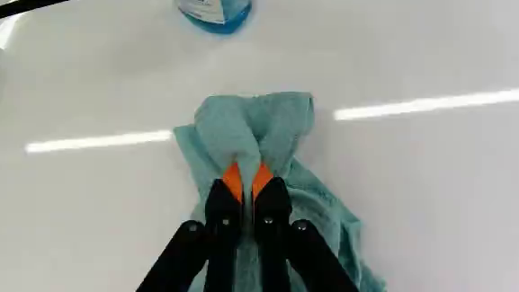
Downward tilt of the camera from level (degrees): 74°
